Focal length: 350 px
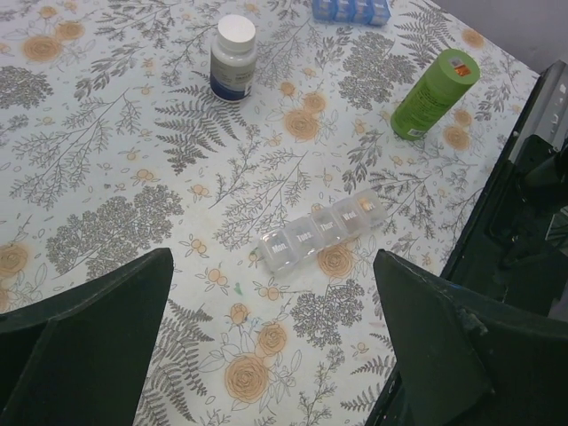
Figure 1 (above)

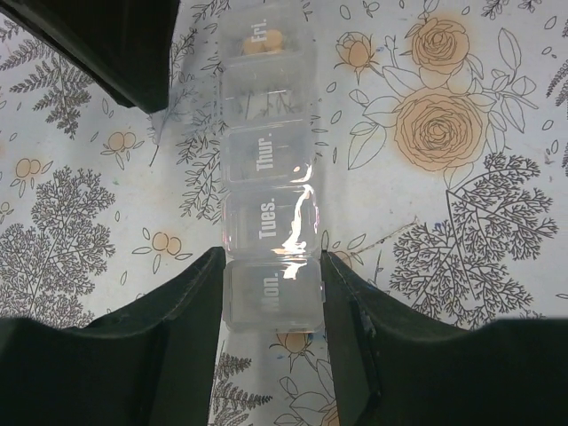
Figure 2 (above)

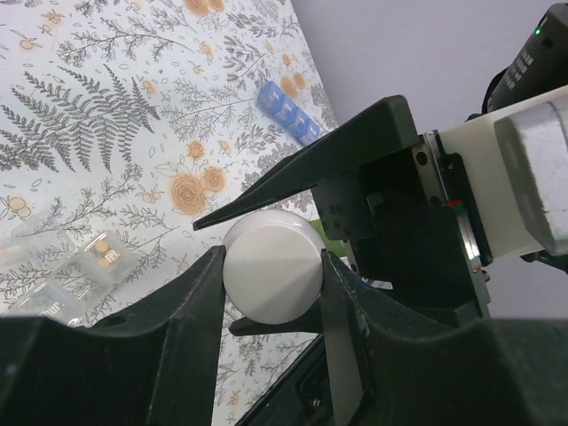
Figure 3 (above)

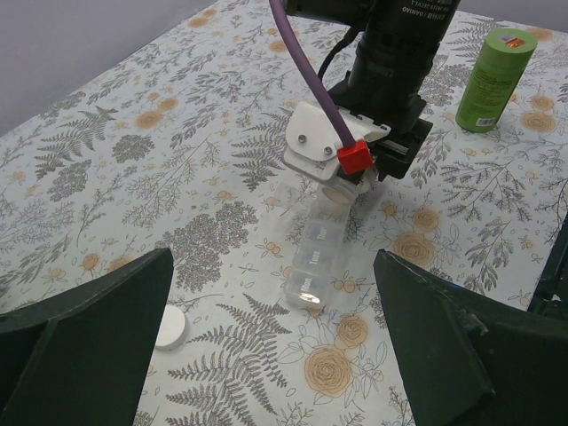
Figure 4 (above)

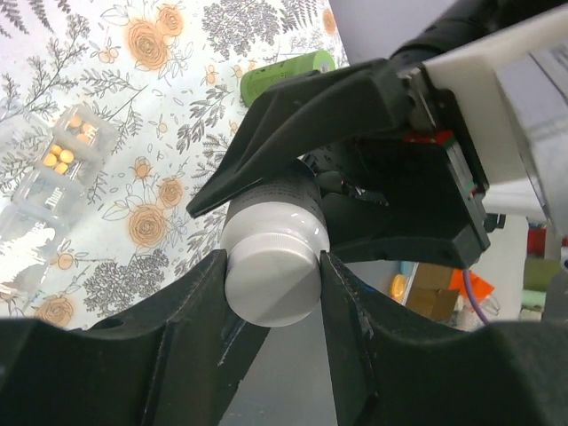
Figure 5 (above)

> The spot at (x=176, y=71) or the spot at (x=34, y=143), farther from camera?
spot at (x=176, y=71)
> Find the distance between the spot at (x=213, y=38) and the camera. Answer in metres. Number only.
0.388
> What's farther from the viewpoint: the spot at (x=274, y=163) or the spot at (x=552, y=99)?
spot at (x=274, y=163)
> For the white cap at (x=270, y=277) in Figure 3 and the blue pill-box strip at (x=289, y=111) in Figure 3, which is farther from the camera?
blue pill-box strip
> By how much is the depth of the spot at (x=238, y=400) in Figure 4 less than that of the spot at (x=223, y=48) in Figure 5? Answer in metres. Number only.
0.114
